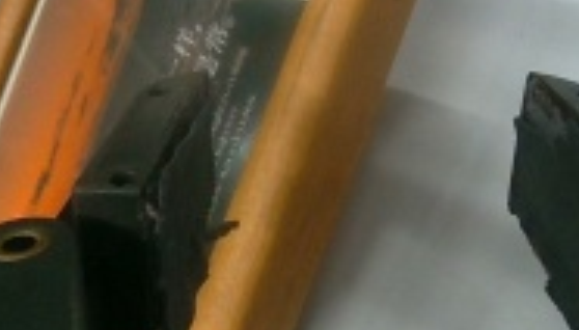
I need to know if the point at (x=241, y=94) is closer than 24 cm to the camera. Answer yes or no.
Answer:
Yes.
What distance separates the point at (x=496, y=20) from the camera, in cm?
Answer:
I'd estimate 17.7 cm.
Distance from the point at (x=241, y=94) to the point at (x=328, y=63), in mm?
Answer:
I'd say 23 mm.
